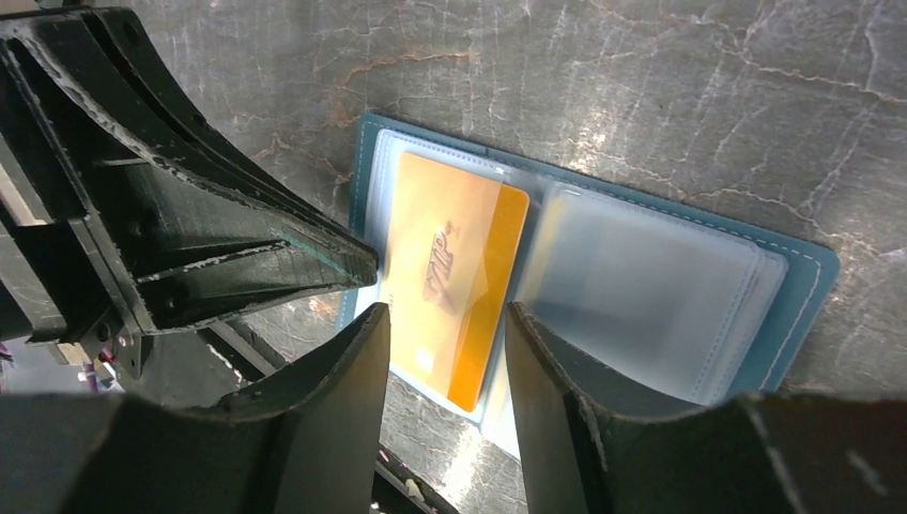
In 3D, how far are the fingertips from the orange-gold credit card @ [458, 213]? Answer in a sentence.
The distance from the fingertips to the orange-gold credit card is 3.5 cm.
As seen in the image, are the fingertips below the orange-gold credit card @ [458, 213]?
Yes.
